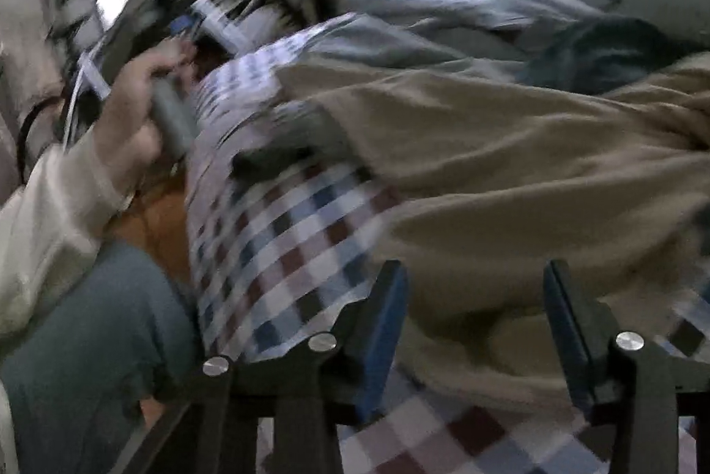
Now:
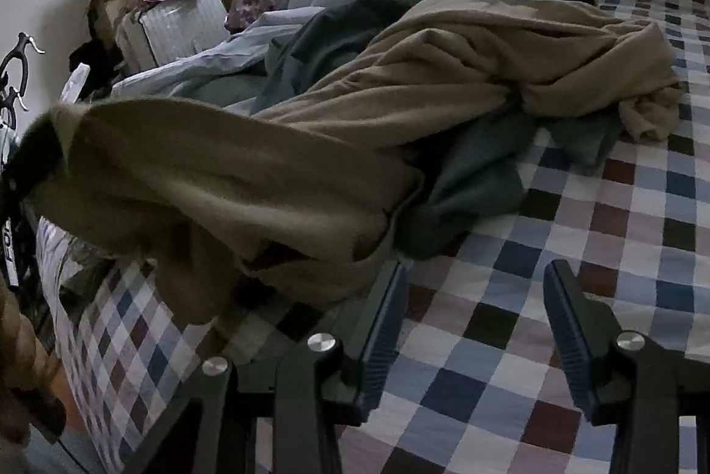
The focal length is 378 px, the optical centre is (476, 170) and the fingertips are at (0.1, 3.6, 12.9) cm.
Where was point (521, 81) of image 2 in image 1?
out of view
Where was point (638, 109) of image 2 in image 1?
out of view
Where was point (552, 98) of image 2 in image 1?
out of view
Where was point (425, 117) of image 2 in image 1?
[701, 163]
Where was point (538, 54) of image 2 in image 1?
out of view
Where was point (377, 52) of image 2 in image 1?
[672, 88]
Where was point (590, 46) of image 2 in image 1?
out of view
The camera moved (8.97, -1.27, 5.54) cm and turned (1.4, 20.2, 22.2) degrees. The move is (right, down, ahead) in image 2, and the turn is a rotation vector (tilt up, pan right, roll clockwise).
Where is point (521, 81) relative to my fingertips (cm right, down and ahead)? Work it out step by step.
Same point in image 1: out of view, so can't triangulate
Depth ≈ 30.2 cm
Right of the camera ≈ 3.6 cm
Down from the camera ≈ -7.3 cm
Offset = (right, down, depth) - fingertips = (3.6, -7.3, 30.2) - (0.1, 3.6, 12.9) = (3.5, -10.9, 17.3) cm
Is that point where the fingertips would close? no
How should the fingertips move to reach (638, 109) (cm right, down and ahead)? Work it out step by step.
Same point in image 1: out of view, so can't triangulate
Depth ≈ 30.6 cm
Right of the camera ≈ 14.1 cm
Down from the camera ≈ -5.3 cm
Offset = (right, down, depth) - fingertips = (14.1, -5.3, 30.6) - (0.1, 3.6, 12.9) = (14.0, -8.9, 17.7) cm
Is that point where the fingertips would close? no
